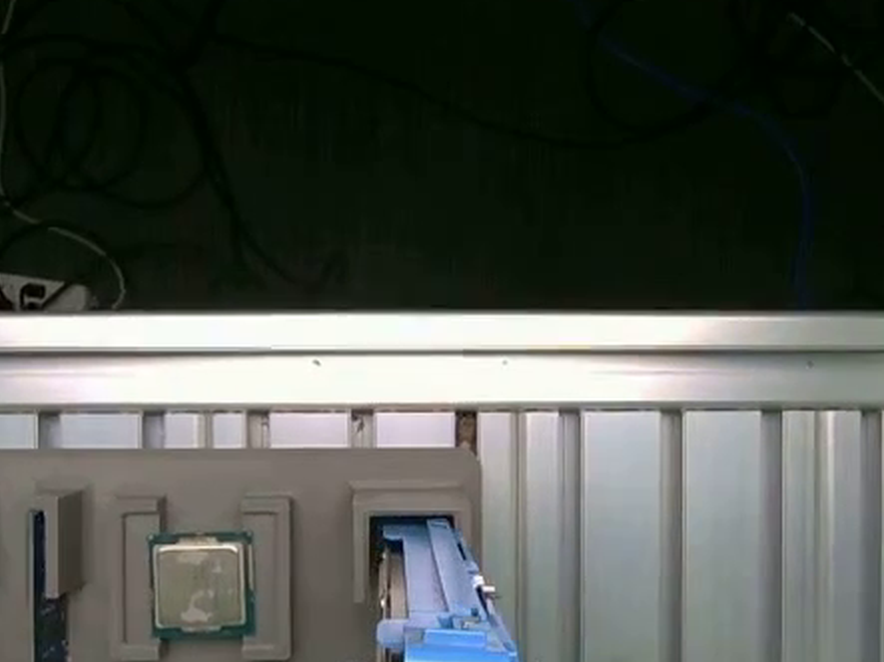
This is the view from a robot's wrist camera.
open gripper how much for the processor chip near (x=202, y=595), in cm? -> 3.4 cm.
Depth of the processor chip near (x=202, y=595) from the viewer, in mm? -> 283 mm.
